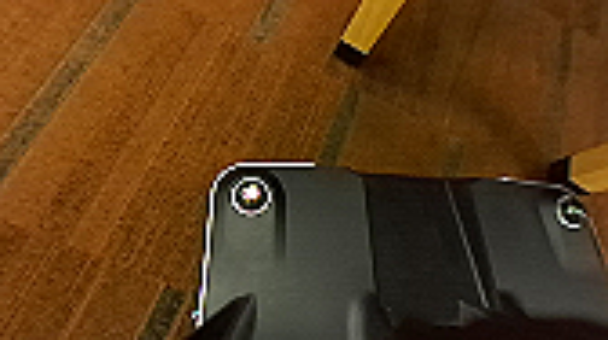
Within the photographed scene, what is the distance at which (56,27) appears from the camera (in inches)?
31.16

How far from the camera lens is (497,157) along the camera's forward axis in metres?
0.947

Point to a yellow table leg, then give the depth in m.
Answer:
[370, 27], 0.775 m

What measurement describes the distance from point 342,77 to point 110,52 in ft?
1.923

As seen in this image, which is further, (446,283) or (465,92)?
(465,92)

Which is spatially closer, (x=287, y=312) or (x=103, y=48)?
(x=287, y=312)

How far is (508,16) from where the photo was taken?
1139 millimetres

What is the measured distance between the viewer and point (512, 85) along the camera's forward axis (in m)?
1.043

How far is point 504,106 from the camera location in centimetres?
101.0

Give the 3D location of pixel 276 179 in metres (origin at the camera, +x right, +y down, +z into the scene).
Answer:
(-0.040, 0.013, 0.481)

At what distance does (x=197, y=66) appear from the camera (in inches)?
32.50

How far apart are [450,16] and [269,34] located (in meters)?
0.617

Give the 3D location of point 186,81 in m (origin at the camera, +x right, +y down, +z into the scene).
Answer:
(-0.289, -0.219, 0.809)

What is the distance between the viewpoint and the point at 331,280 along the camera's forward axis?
441 millimetres

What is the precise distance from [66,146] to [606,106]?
158.6 centimetres

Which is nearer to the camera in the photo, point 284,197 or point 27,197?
point 284,197

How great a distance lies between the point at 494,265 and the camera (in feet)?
1.649

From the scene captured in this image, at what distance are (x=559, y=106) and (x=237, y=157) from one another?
3.392 feet
